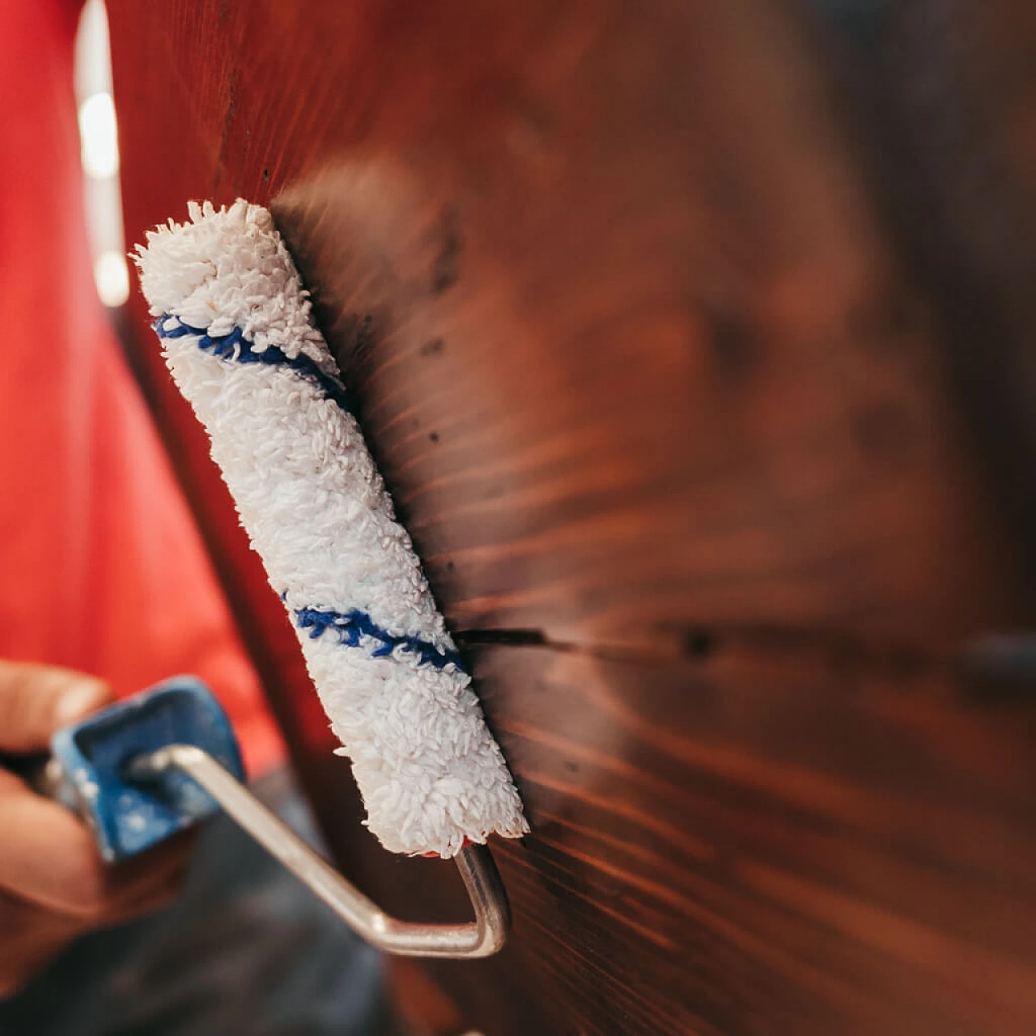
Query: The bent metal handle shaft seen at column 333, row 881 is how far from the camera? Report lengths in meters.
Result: Looks like 0.208 m.
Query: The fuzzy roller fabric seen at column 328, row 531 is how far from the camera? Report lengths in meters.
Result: Looks like 0.173 m.
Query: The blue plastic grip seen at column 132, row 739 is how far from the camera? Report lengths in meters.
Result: Looks like 0.255 m.
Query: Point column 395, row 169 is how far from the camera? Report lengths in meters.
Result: Looks like 0.154 m.
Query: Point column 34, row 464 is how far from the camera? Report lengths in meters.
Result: Looks like 0.341 m.
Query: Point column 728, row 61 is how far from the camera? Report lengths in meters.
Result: Looks like 0.119 m.
